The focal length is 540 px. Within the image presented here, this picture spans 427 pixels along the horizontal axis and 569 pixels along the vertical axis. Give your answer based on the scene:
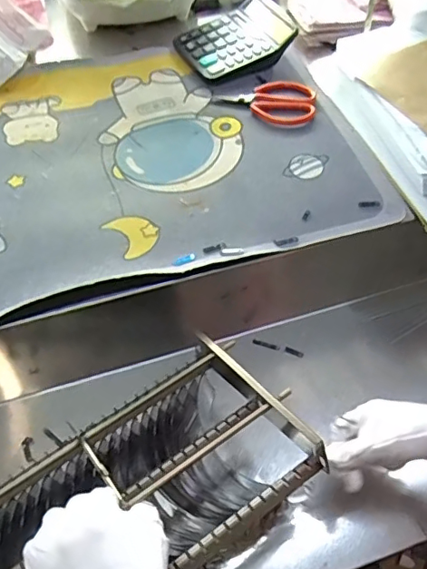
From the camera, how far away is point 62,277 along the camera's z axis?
0.55 meters

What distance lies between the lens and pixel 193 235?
1.919 ft

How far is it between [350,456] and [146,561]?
209 mm

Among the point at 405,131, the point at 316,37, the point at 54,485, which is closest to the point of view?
the point at 54,485

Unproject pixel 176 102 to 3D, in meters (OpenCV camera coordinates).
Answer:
(-0.045, -0.229, 0.710)

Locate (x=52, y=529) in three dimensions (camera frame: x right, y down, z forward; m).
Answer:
(-0.118, 0.180, 0.389)

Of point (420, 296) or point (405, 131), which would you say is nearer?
point (405, 131)

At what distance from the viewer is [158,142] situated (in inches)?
26.04

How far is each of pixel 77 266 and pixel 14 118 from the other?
0.813 ft

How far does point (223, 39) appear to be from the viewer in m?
0.75

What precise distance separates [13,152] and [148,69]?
8.48 inches

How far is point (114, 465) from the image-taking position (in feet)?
1.83

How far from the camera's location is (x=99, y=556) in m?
0.35

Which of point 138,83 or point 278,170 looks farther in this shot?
point 138,83

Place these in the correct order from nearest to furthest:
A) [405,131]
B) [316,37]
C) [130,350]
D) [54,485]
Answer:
[54,485]
[405,131]
[130,350]
[316,37]

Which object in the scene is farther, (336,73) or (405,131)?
(336,73)

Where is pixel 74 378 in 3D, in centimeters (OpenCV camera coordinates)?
(-16.2, 11.2, 64.0)

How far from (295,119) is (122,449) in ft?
1.46

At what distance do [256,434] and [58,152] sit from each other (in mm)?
395

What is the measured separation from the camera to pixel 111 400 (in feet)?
2.12

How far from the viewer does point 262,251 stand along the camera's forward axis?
1.849 feet

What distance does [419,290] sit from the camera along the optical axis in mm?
709

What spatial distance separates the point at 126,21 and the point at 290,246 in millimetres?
445
